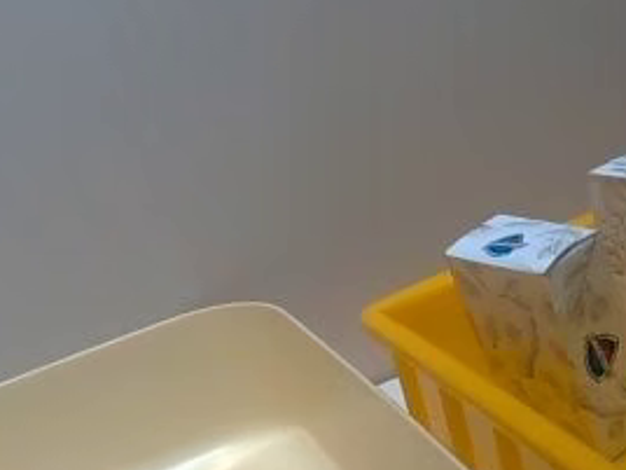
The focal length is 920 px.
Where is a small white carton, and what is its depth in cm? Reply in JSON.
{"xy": [531, 279], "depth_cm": 34.9}
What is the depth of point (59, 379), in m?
0.454
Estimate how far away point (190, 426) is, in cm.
48.0
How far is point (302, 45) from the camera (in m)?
0.458
